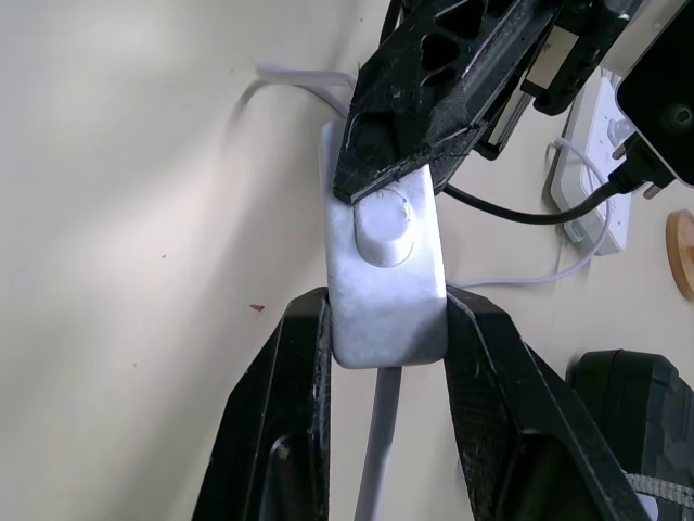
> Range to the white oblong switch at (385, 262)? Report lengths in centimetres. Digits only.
8.7
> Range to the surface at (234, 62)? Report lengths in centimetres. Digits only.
20.5
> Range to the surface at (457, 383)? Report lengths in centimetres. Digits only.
8.2
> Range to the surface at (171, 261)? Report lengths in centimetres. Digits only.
17.4
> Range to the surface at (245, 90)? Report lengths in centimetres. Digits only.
20.7
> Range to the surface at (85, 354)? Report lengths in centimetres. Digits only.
15.2
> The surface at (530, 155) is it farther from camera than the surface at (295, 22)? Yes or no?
yes
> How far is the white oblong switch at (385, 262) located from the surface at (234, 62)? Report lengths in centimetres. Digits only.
16.4
